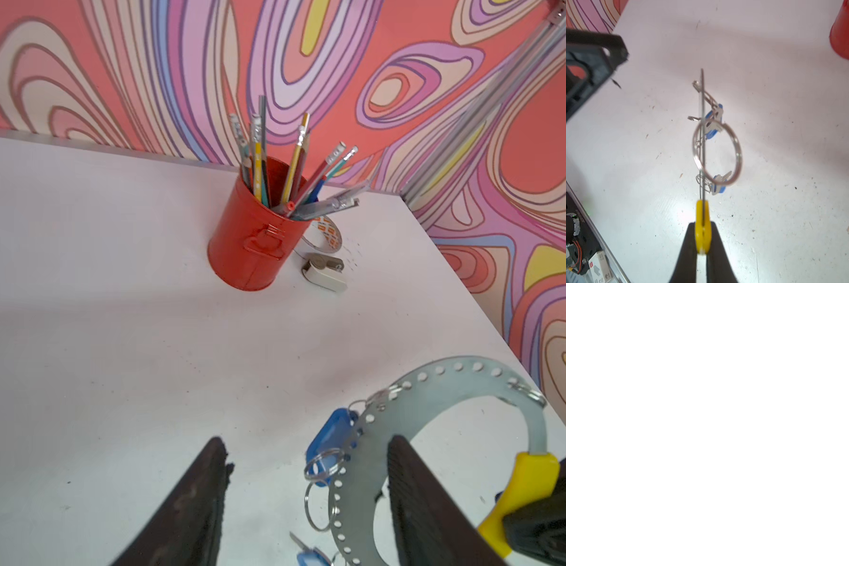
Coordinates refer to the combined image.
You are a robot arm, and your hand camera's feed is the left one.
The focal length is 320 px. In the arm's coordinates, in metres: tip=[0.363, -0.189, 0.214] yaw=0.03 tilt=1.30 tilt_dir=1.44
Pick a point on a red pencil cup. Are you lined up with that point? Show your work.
Red pencil cup: pixel (252, 251)
Where the gripper would land, going straight down: (157, 552)
Error right in the picture ≈ 0.012 m
Error up in the picture ≈ 0.223 m
Picture right, in the arm's axes = (cos(yaw), sin(yaw)) = (cos(0.03), sin(0.03)) = (1.000, 0.030)
Picture up, in the arm's axes = (-sin(yaw), cos(yaw)) = (-0.030, 1.000)
Move = error right × picture right + error up × picture up = 0.012 × (1.000, 0.030) + 0.223 × (-0.030, 1.000) = (0.005, 0.223) m
New position = tip + move = (0.363, -0.189) + (0.005, 0.223) = (0.368, 0.034) m
Distance to move = √(0.005² + 0.223²) = 0.223 m
Lined up (within 0.02 m)? 0.223 ≥ 0.02, so no
